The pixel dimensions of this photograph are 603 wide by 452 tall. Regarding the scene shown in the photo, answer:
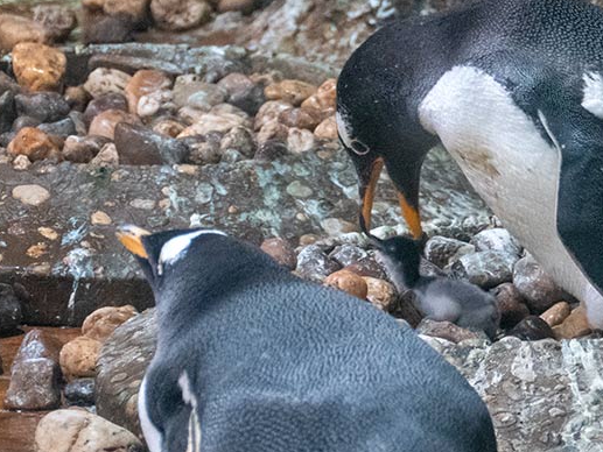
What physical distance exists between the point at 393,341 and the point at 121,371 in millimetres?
1162

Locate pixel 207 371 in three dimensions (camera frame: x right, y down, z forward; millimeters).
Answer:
(-153, 236, 2194)

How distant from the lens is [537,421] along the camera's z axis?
267 cm

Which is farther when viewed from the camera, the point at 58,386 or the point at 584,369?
the point at 58,386

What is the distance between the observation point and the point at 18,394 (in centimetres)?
344

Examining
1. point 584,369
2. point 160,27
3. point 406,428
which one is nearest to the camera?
point 406,428

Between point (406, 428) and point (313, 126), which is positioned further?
point (313, 126)

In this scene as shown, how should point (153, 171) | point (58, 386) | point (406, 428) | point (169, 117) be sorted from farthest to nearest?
point (169, 117), point (153, 171), point (58, 386), point (406, 428)

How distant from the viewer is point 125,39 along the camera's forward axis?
255 inches

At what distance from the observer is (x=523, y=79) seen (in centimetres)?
329

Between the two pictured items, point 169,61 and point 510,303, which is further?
point 169,61

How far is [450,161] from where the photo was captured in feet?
15.9

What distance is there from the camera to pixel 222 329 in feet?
7.39

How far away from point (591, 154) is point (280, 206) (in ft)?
4.66

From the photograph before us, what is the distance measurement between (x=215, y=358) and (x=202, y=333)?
3.5 inches

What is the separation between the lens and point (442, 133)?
351 centimetres

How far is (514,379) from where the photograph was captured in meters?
2.77

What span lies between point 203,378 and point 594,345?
1.02 meters

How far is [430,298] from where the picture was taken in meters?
3.53

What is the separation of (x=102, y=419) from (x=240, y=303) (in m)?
0.77

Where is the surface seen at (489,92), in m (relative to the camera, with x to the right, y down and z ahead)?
(0.47, -0.33, 3.32)

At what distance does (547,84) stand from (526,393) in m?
0.89

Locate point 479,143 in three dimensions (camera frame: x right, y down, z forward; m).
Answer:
(0.45, -0.21, 3.41)
